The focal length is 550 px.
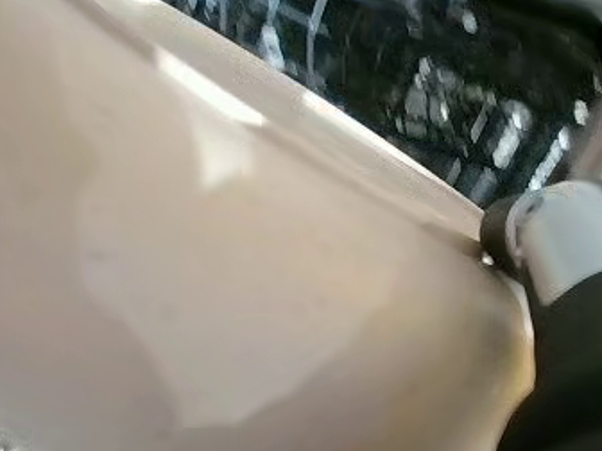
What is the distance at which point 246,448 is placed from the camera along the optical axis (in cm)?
7.7

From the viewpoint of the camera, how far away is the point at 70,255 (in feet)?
0.25

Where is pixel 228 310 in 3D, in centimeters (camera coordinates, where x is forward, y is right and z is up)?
(7.8, -1.0, -1.2)

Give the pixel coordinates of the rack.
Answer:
(366, 36)

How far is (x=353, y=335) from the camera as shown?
0.265ft

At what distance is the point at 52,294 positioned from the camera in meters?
0.08

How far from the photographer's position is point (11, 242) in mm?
76

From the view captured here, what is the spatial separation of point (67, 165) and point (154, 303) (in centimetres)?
2.2

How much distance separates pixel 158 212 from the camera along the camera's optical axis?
7.8cm

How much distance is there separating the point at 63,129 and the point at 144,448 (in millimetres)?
45

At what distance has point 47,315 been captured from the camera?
0.249ft

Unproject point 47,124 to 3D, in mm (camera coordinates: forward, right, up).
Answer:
(79, -34, 13)

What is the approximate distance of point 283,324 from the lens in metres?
0.08
